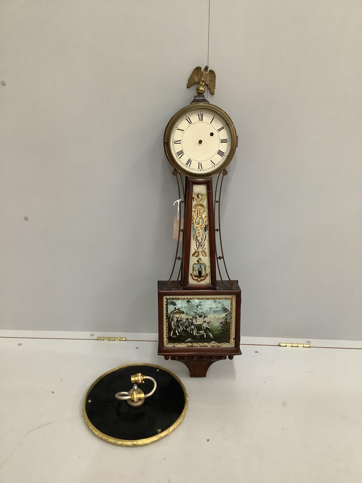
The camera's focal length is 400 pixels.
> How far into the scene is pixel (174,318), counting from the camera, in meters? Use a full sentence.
The estimated depth of pixel (174,318) from the camera is 1.322 meters.
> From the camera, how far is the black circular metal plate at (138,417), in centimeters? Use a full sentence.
The black circular metal plate at (138,417) appears at a camera distance of 120.1 centimeters.
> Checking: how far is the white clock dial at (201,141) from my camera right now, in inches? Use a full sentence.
Relative to the camera, the white clock dial at (201,141) sits at a depth of 48.8 inches.
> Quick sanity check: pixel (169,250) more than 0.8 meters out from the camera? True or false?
true
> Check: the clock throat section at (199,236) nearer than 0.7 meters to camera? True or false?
false
